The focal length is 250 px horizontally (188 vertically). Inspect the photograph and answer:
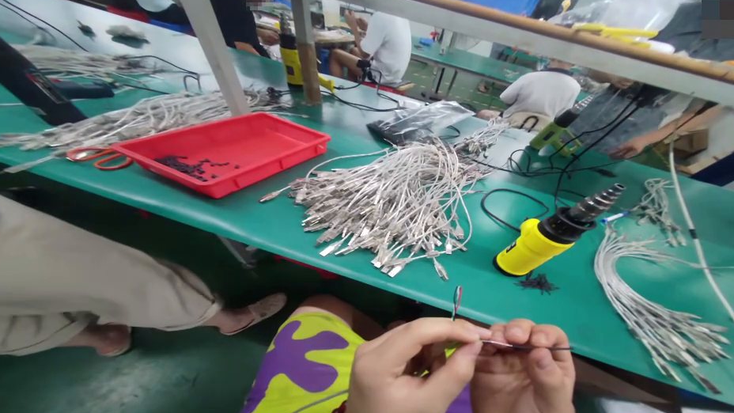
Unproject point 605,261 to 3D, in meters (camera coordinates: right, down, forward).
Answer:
(0.586, 0.175, 0.493)

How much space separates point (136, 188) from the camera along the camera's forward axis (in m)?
0.632

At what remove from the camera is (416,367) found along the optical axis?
0.589ft

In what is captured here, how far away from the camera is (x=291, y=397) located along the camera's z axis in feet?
1.234

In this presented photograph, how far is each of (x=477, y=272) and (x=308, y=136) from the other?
25.58 inches

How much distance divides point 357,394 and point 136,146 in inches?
28.73

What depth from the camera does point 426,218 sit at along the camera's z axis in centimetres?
53.3

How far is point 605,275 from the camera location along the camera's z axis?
1.501 ft

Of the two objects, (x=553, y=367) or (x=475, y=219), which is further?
(x=475, y=219)

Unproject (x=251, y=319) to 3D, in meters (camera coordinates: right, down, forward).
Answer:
(-0.431, 0.578, 1.014)

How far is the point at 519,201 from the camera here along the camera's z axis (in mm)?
697

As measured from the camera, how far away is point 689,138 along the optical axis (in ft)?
8.267

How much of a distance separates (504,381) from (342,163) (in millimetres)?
716

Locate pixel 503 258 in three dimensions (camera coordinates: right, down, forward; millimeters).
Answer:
(272, 135, 441)

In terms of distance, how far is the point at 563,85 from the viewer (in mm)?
1422

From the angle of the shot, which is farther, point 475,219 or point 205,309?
point 205,309

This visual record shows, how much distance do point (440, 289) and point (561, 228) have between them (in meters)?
0.253

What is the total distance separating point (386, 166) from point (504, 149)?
64.7 centimetres

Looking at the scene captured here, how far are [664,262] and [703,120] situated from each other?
12.821 feet

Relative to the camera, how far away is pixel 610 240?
55.5 cm

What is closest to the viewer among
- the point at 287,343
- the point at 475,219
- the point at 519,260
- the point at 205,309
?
the point at 519,260

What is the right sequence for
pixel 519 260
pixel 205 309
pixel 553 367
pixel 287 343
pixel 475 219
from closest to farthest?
pixel 553 367
pixel 519 260
pixel 287 343
pixel 475 219
pixel 205 309

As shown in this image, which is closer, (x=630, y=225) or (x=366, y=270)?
(x=366, y=270)
